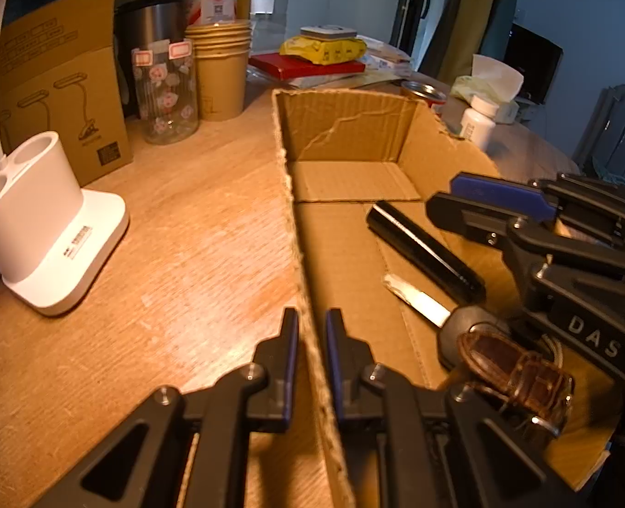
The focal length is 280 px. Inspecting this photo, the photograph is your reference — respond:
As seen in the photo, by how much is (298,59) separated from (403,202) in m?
0.326

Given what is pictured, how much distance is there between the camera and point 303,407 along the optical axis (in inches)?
4.54

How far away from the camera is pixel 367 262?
170 mm

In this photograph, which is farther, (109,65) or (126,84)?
(126,84)

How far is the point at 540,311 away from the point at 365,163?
0.199 meters

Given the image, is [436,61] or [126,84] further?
[436,61]

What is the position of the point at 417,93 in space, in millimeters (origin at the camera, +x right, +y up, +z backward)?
(112, 169, -250)

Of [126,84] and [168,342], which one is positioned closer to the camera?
[168,342]

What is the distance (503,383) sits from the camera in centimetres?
6.3

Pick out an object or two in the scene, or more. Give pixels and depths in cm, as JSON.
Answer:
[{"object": "brown leather fob", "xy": [513, 373], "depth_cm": 6.4}, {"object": "flashlight", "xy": [426, 249], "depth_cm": 15.9}, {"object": "open cardboard box", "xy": [348, 134], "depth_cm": 21.9}]

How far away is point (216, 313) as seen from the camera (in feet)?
0.461

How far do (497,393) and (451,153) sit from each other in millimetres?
166

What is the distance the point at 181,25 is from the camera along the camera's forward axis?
22.5 cm

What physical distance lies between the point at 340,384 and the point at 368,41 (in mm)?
623

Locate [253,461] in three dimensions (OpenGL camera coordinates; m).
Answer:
(-0.025, -0.090, -0.096)

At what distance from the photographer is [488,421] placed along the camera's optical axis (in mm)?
54

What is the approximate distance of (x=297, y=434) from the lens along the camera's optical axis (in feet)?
0.351

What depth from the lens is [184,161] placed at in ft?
0.744
